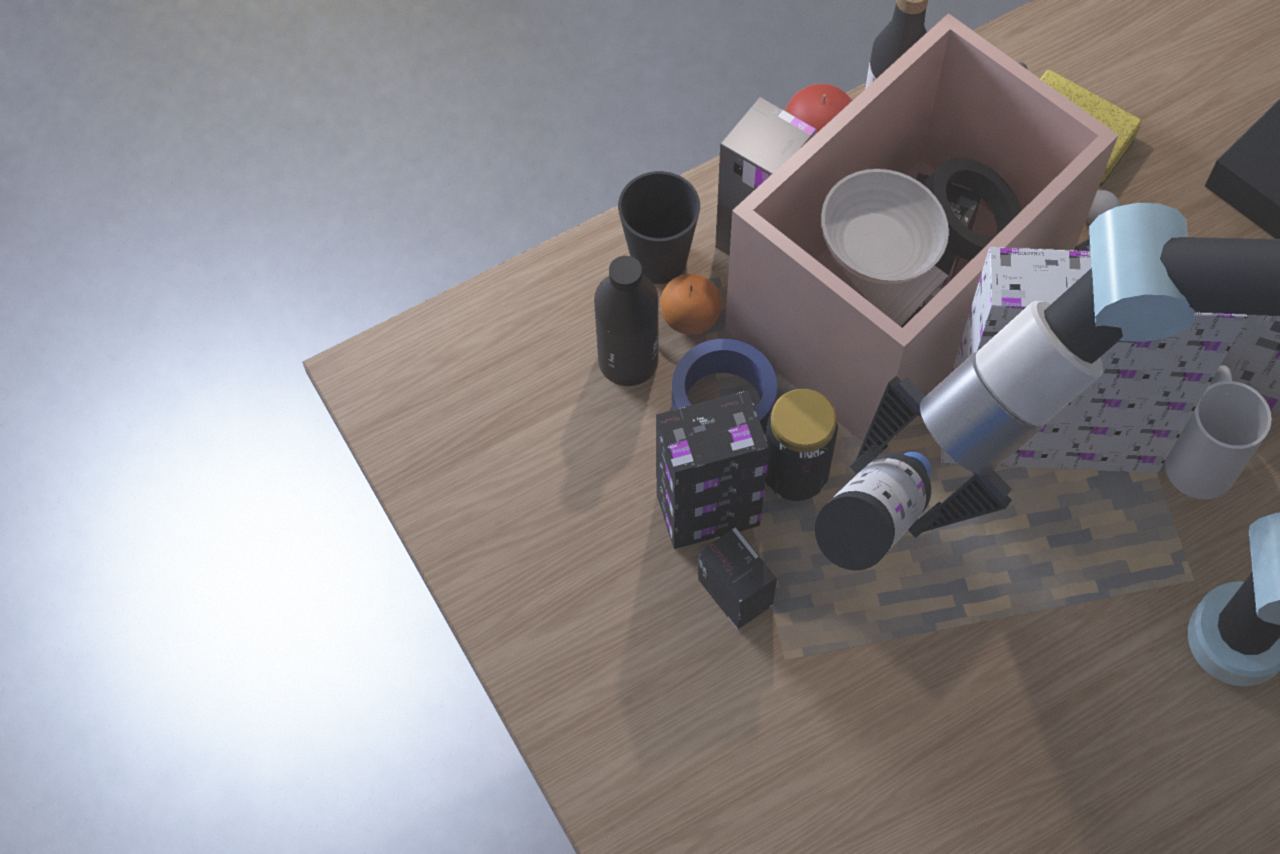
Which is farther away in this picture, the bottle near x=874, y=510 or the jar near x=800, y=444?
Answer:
the jar
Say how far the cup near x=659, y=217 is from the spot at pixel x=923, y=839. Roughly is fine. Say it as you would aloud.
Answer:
sixty-six centimetres
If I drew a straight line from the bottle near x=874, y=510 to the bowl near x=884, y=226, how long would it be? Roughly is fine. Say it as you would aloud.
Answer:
forty-three centimetres
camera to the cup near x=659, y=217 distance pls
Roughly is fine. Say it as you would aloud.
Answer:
one hundred eighty-eight centimetres
